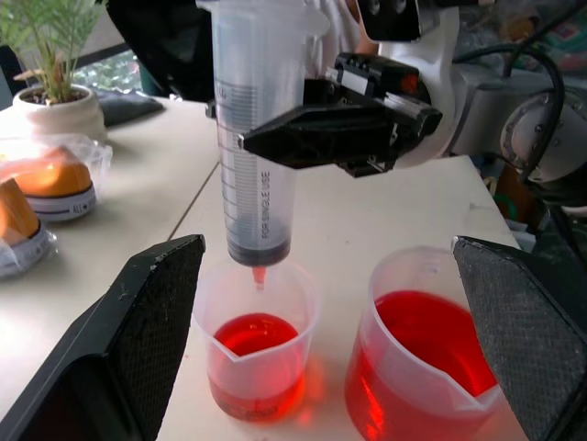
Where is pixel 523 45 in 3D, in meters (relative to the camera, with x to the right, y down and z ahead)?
(0.133, -0.103, 0.207)

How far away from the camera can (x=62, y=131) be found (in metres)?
0.445

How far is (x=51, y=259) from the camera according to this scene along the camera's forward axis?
1.082 feet

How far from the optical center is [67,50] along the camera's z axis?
0.428m

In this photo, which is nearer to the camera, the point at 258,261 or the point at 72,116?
the point at 258,261

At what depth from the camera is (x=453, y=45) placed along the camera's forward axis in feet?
0.610

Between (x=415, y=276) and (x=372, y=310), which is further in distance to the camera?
(x=415, y=276)

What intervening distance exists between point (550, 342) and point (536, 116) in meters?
0.199

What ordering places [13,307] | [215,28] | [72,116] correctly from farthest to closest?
[72,116] → [13,307] → [215,28]

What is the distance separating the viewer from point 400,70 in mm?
177

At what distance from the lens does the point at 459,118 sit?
0.212 meters

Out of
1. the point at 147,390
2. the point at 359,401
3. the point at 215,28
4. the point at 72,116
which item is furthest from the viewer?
the point at 72,116

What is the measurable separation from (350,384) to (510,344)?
0.173 m

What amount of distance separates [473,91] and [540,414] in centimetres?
18.8

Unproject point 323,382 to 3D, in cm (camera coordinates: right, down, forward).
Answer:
(2.1, 11.4, 25.8)

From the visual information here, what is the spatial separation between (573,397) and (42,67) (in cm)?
55.5

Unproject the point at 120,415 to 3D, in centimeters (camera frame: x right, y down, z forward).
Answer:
(-3.0, 3.3, 6.1)

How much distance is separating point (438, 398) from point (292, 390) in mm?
93

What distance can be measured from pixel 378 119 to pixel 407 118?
0.013 m

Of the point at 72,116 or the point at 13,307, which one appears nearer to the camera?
the point at 13,307

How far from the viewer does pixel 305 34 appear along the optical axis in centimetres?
15.0

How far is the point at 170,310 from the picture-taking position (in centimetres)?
7.6

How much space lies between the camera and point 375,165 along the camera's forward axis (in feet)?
0.614
